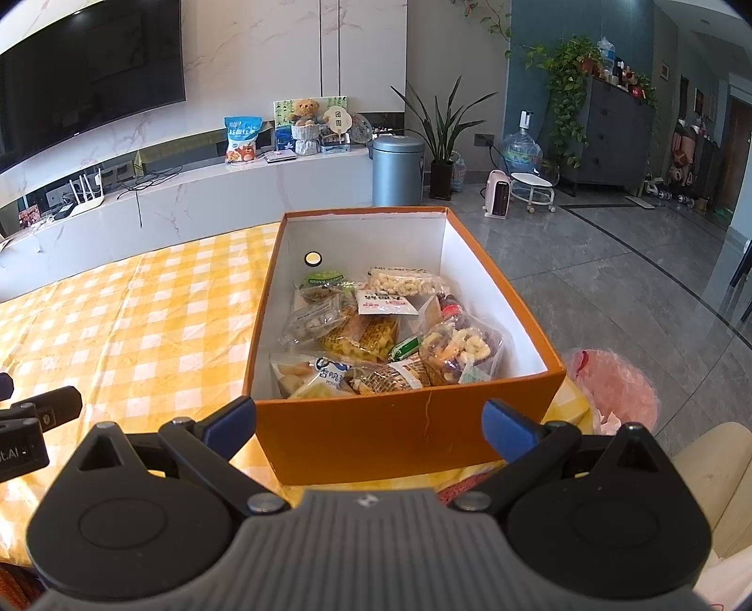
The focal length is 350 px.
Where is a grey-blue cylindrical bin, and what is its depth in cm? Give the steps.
Position in the image: (398, 155)
Edge pixels: (372, 170), (423, 170)
Size in pixels = 423 - 372 = 51 px
True size ≈ 24.0 cm
Distance from the camera = focal length · true size / size in pixels = 350 · 24.0 / 51 = 164.7 cm
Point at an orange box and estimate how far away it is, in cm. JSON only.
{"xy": [429, 429], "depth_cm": 23.3}
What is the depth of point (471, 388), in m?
0.212
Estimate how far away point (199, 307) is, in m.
0.461
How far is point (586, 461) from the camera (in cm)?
7.7
